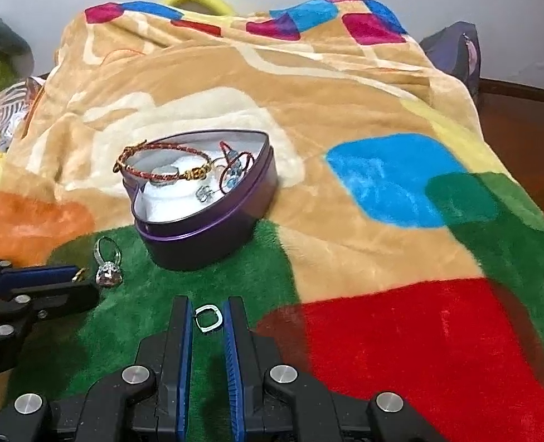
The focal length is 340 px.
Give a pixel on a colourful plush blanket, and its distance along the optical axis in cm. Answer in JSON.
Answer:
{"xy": [407, 301], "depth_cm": 15.4}

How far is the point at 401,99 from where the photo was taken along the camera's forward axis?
1.029ft

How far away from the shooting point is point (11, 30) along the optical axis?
114.5cm

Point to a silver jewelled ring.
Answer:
(107, 267)

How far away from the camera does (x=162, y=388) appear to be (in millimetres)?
72

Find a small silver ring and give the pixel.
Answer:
[208,317]

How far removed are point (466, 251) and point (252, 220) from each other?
12.8 cm

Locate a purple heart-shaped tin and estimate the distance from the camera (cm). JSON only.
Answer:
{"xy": [212, 239], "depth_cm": 17.7}

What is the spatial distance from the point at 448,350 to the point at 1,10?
2.035 meters

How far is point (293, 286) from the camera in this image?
6.71 inches

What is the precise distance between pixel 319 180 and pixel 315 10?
1.936 ft

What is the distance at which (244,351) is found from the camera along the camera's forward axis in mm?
89

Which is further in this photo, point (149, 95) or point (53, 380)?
point (149, 95)

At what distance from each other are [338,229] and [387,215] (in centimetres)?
3.4

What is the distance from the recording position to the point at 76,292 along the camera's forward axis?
155mm

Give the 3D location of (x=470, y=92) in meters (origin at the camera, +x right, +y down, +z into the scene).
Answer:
(0.817, -0.494, 1.139)

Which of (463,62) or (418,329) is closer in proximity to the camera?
(418,329)

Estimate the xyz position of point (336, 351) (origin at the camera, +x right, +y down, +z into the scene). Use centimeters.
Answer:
(3.0, 5.6, 14.3)

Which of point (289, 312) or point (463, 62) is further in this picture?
point (463, 62)

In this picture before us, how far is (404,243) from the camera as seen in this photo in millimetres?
182

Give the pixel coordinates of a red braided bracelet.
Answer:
(156, 167)

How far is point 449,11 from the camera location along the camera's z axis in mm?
1167
